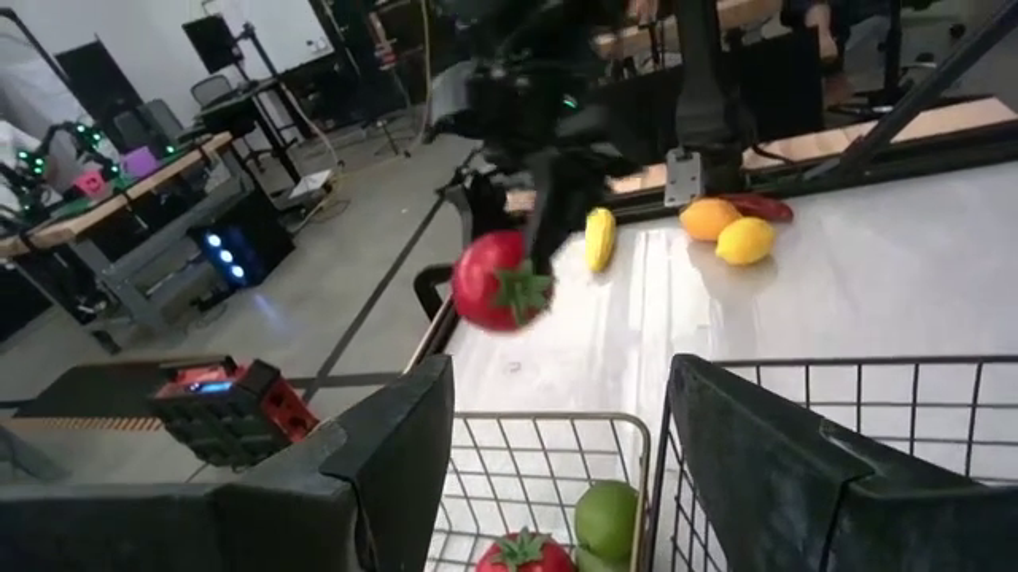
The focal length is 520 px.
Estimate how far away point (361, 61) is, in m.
4.76
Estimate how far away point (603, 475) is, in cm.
45.2
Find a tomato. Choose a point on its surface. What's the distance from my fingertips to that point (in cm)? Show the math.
Where the fingertips would meet: pixel (562, 381), depth: about 11.0 cm
Tomato: pixel (497, 282), depth: about 33.2 cm
Ahead = object depth - fingertip depth = 33.2 - 11.0 = 22.2 cm
Right of the fingertips: about -2.1 cm
Down from the fingertips: about -2.5 cm
Straight-line distance = sqrt(ahead^2 + right^2 + down^2) = sqrt(22.2^2 + (-2.1)^2 + (-2.5)^2) = 22.4 cm
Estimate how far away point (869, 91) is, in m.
2.40
